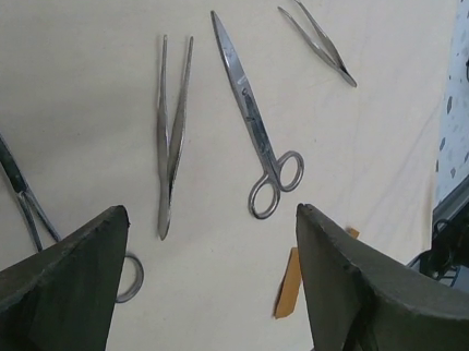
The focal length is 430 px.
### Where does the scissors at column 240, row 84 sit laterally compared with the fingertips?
Right 0.4in.

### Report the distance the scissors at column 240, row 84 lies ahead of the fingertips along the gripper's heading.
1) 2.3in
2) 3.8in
2

